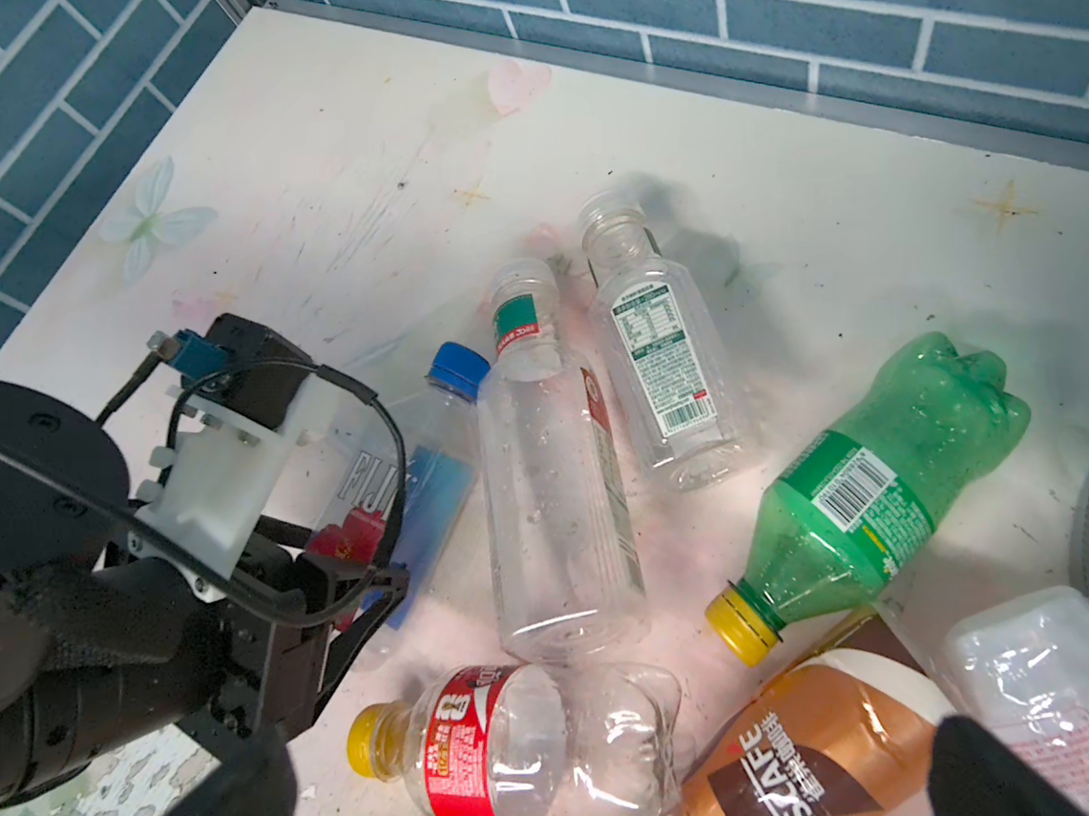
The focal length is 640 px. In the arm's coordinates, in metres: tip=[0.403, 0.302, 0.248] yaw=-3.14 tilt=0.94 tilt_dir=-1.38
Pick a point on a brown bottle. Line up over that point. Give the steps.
Brown bottle: at (791, 760)
Where the gripper would land: (717, 732)
Gap right in the picture ~ 0.028 m
Gap up in the picture ~ -0.008 m
Picture right, in the arm's axes = (cos(yaw), sin(yaw)) = (cos(-3.14), sin(-3.14)) = (-1.000, -0.002)
Picture up, in the arm's axes = (-sin(yaw), cos(yaw)) = (0.002, -1.000)
Move = gap right * picture right + gap up * picture up = 0.028 * (-1.000, -0.002) + (-0.008) * (0.002, -1.000) = (-0.028, 0.008) m
Goal = tip + move = (0.403, 0.302) + (-0.028, 0.008) = (0.375, 0.310) m
Distance to move = sqrt((-0.028)**2 + 0.008**2) = 0.029 m
Lined up before moving (within 0.02 m)? 0.029 >= 0.02, so no
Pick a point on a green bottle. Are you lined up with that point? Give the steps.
Green bottle: at (882, 471)
Where the gripper would land: (717, 732)
Gap right in the picture ~ 0.076 m
Gap up in the picture ~ 0.090 m
Picture right, in the arm's axes = (cos(yaw), sin(yaw)) = (cos(-3.14), sin(-3.14)) = (-1.000, -0.002)
Picture up, in the arm's axes = (-sin(yaw), cos(yaw)) = (0.002, -1.000)
Move = gap right * picture right + gap up * picture up = 0.076 * (-1.000, -0.002) + 0.090 * (0.002, -1.000) = (-0.076, -0.090) m
Goal = tip + move = (0.403, 0.302) + (-0.076, -0.090) = (0.327, 0.212) m
Distance to move = sqrt((-0.076)**2 + (-0.090)**2) = 0.118 m
Lined up (within 0.02 m)? 0.118 >= 0.02, so no
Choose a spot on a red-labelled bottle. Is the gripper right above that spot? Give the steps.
Red-labelled bottle: at (514, 745)
Where the gripper would land: (717, 732)
Gap right in the picture ~ -0.076 m
Gap up in the picture ~ -0.004 m
Picture right, in the arm's axes = (cos(yaw), sin(yaw)) = (cos(-3.14), sin(-3.14)) = (-1.000, -0.002)
Picture up, in the arm's axes = (-sin(yaw), cos(yaw)) = (0.002, -1.000)
Move = gap right * picture right + gap up * picture up = -0.076 * (-1.000, -0.002) + (-0.004) * (0.002, -1.000) = (0.076, 0.004) m
Goal = tip + move = (0.403, 0.302) + (0.076, 0.004) = (0.479, 0.306) m
Distance to move = sqrt(0.076**2 + 0.004**2) = 0.076 m
Lined up (within 0.02 m)? 0.076 >= 0.02, so no
